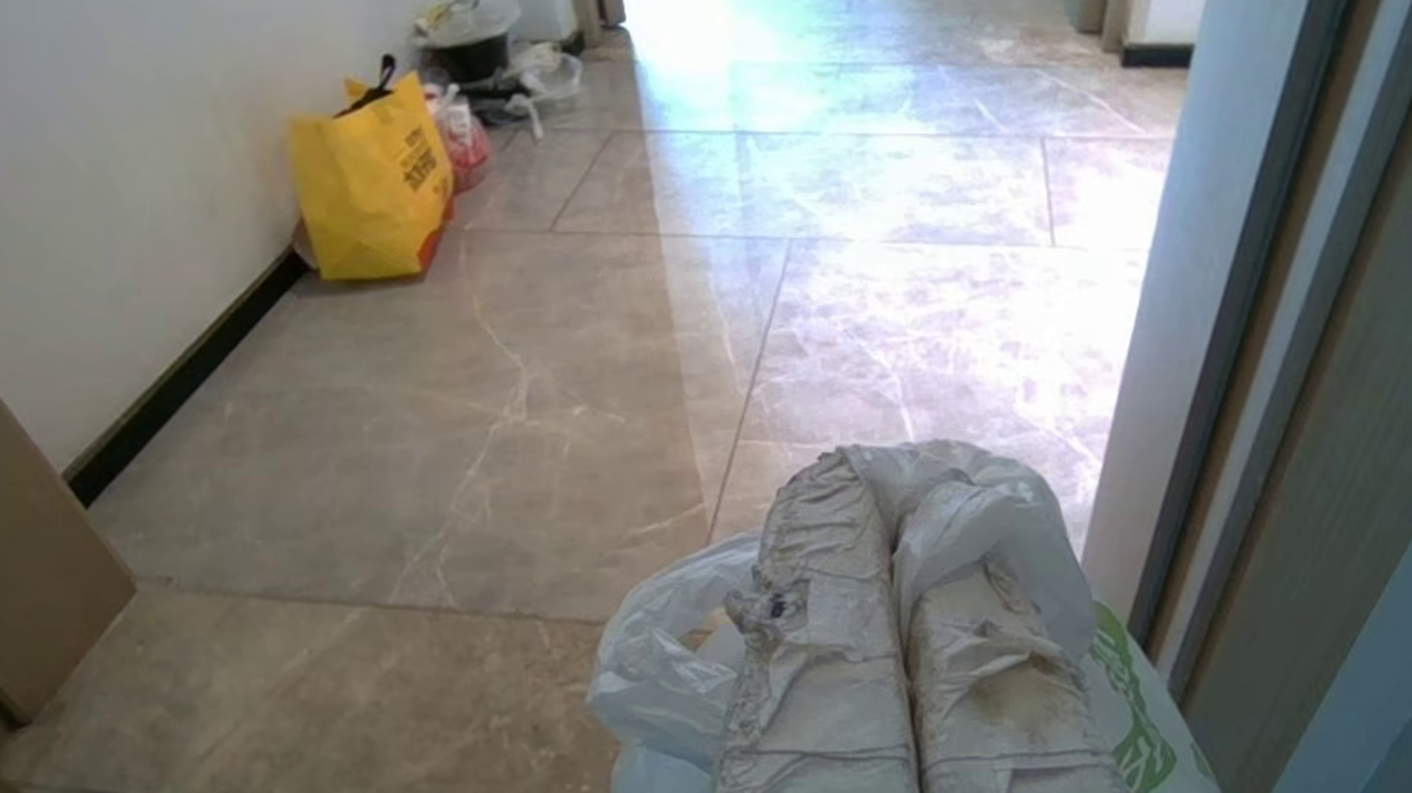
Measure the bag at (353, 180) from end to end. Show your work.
Real span: about 24.0 cm
Endpoints: (298, 199), (443, 151)
Apparent span = sqrt((443 - 298)^2 + (199 - 151)^2) = 153 px
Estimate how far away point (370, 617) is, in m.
1.062
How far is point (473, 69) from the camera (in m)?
1.895
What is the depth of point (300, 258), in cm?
158.8
